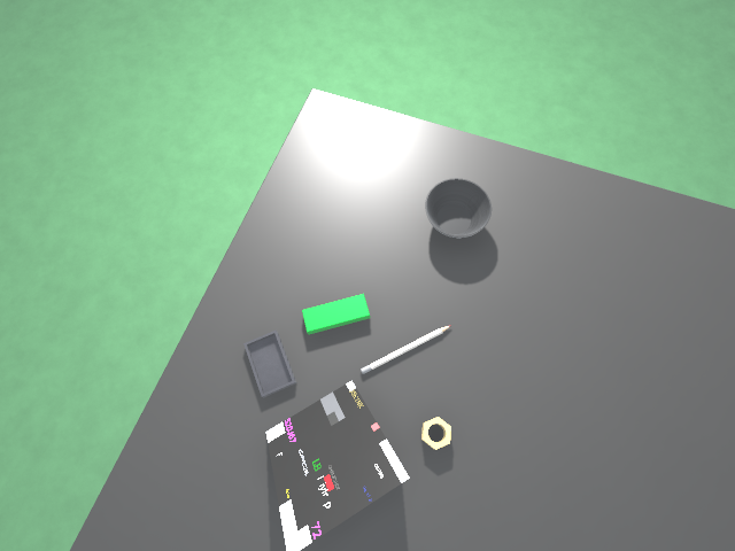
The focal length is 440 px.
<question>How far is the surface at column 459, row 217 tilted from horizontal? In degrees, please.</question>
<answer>0°</answer>
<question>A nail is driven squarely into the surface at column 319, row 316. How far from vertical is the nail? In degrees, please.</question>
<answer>0°</answer>
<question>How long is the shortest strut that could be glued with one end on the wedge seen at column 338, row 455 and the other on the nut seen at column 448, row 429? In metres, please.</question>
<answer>0.04 m</answer>
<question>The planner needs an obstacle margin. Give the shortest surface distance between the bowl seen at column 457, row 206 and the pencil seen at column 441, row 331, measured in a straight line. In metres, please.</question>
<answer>0.12 m</answer>
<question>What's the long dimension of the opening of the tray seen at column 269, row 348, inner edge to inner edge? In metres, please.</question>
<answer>0.07 m</answer>
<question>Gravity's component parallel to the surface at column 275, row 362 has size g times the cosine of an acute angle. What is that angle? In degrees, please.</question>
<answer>90°</answer>
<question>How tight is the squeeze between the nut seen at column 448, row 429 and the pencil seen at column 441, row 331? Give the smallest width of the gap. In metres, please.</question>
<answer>0.08 m</answer>
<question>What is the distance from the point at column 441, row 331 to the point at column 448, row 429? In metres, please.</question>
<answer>0.12 m</answer>
